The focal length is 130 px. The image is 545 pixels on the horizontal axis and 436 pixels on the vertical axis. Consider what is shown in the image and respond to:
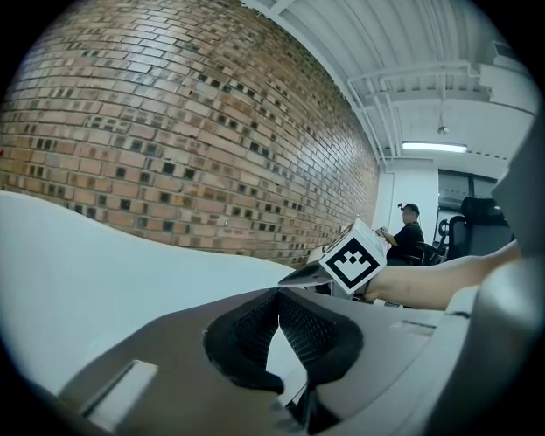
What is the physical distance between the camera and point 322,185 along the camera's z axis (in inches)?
42.50

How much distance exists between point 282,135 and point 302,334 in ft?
2.92

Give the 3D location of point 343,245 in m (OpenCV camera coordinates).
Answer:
(0.087, 0.034, 0.150)

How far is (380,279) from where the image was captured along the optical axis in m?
0.15

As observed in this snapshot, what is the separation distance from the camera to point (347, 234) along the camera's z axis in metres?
0.15

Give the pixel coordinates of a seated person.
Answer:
(409, 230)

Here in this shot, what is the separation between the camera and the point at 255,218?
2.401 feet

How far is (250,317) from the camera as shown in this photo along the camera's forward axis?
68 millimetres

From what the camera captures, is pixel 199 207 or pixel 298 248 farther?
pixel 298 248

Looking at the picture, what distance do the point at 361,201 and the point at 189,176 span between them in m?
2.19

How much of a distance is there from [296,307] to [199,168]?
0.61 meters

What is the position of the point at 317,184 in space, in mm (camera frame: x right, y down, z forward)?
(373, -273, 1036)

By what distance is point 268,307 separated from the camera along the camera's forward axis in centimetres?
8.6

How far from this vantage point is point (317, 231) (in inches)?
45.02

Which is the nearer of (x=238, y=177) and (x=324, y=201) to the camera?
(x=238, y=177)

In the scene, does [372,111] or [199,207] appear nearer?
[199,207]

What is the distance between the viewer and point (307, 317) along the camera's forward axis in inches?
2.64

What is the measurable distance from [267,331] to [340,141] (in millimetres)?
1612
